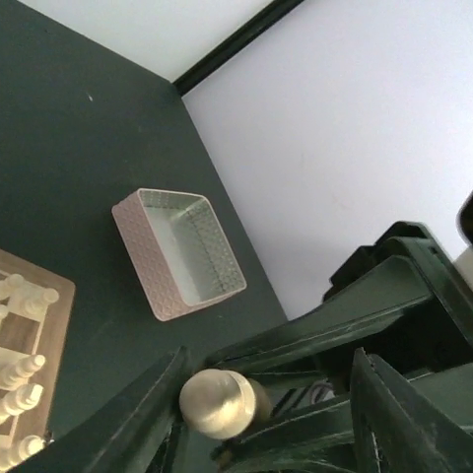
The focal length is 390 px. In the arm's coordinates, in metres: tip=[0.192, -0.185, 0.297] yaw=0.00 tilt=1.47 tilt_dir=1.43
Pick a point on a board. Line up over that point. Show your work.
Board: at (25, 334)
Going straight down, the gripper lands at: (254, 380)
Gap right in the image: about 0.014 m (measured parallel to the ground, though from here the point appears left of the landing spot)
Gap up in the image: about 0.153 m
Image right, in the arm's axes = (cos(yaw), sin(yaw)) = (cos(0.00), sin(0.00)) = (1.000, 0.000)
Image up, in the arm's axes = (-sin(yaw), cos(yaw)) = (0.000, 1.000)
Move = gap right * image right + gap up * image up = 0.014 * (1.000, 0.000) + 0.153 * (0.000, 1.000) = (0.014, 0.153) m
Target = tip + move = (0.192, -0.185) + (0.014, 0.153) = (0.206, -0.032) m
Length of the move = sqrt(0.014^2 + 0.153^2) = 0.154 m
Already lined up (within 0.02 m)? 0.154 >= 0.02, so no
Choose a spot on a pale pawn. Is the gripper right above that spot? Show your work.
Pale pawn: at (23, 399)
Going straight down, the gripper lands at: (254, 380)
Gap right in the image: about 0.025 m (measured parallel to the ground, though from here the point appears left of the landing spot)
Gap up in the image: about 0.083 m (measured parallel to the ground, though from here the point appears below the landing spot)
Image right, in the arm's axes = (cos(yaw), sin(yaw)) = (cos(0.00), sin(0.00)) = (1.000, 0.000)
Image up, in the arm's axes = (-sin(yaw), cos(yaw)) = (0.000, 1.000)
Move = gap right * image right + gap up * image up = 0.025 * (1.000, 0.000) + 0.083 * (0.000, 1.000) = (0.025, 0.083) m
Target = tip + move = (0.192, -0.185) + (0.025, 0.083) = (0.217, -0.102) m
Length of the move = sqrt(0.025^2 + 0.083^2) = 0.087 m
Lined up (within 0.02 m)? 0.087 >= 0.02, so no
